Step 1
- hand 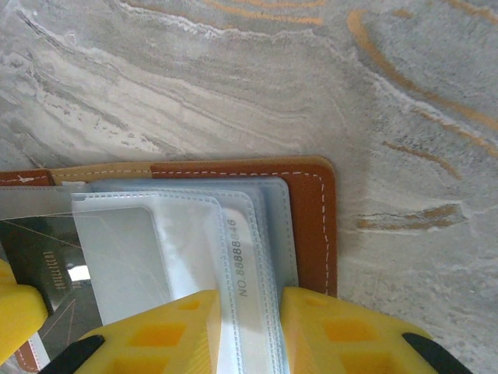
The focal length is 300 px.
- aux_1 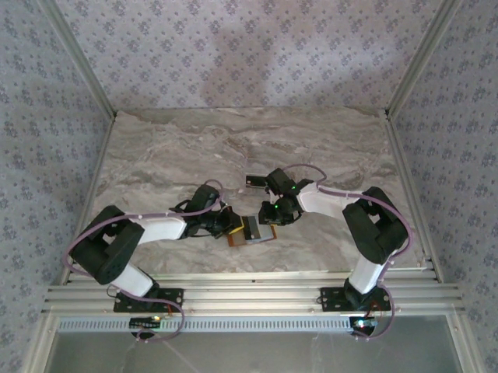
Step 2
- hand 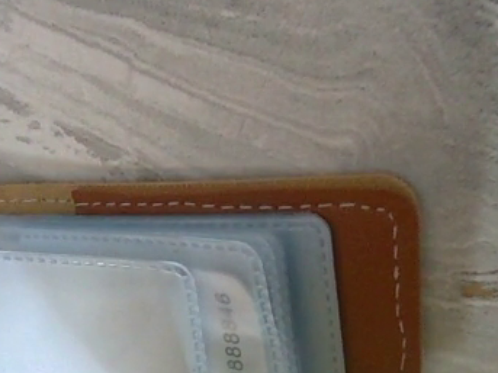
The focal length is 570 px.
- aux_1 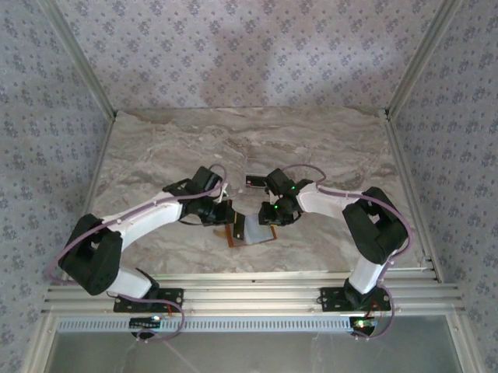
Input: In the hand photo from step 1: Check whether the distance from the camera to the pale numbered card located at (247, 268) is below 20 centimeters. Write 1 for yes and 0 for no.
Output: 1
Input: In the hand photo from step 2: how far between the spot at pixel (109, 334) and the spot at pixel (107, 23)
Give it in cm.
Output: about 5.0 centimeters
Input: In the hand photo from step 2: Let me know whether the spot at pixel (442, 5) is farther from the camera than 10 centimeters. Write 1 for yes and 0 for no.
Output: 0
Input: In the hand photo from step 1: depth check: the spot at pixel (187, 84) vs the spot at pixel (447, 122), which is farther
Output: the spot at pixel (187, 84)
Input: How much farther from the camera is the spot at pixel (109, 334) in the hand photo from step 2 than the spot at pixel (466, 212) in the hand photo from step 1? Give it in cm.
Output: 2.3 centimeters
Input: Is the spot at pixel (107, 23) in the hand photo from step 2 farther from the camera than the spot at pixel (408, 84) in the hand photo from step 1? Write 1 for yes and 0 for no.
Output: 1
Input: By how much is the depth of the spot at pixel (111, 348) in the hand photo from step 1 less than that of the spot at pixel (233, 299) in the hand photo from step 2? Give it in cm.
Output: 2.1 centimeters
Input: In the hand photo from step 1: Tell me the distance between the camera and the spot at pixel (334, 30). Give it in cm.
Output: about 6.8 centimeters
